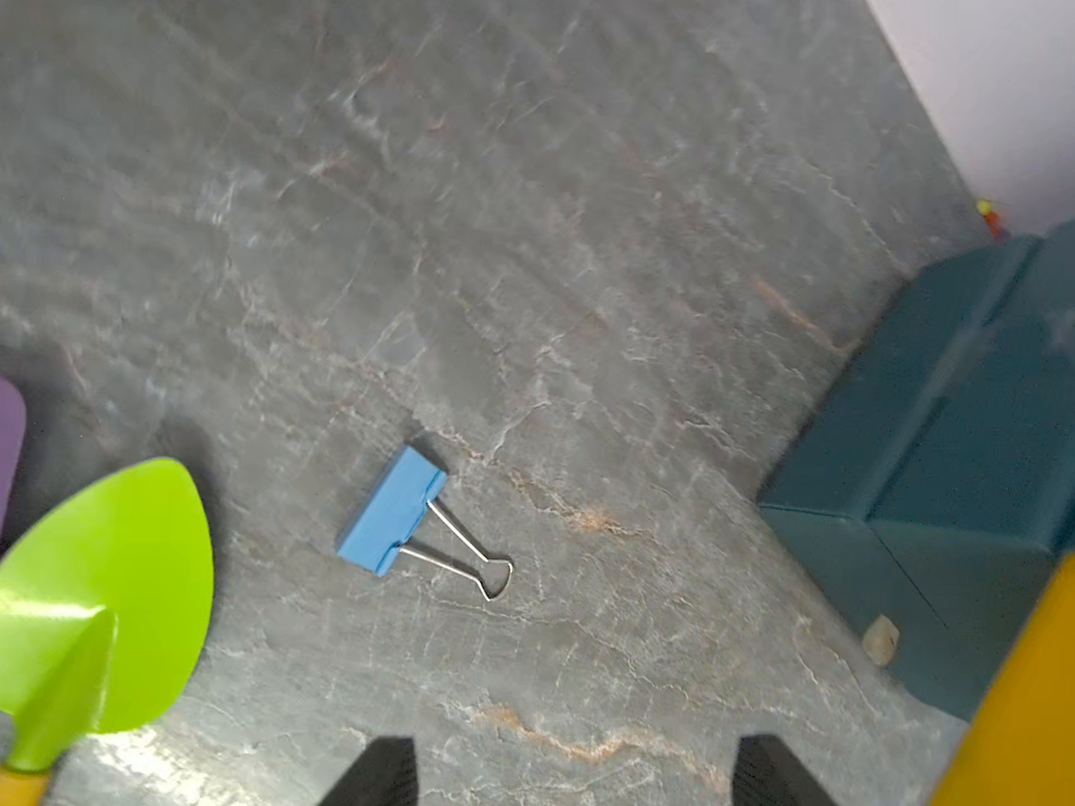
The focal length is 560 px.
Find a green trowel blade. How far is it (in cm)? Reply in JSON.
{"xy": [90, 612], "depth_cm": 20.9}
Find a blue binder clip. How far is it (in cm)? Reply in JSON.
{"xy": [406, 491], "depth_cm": 24.9}
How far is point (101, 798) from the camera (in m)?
0.216
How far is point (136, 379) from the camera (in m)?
0.219
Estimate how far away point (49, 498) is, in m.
0.209
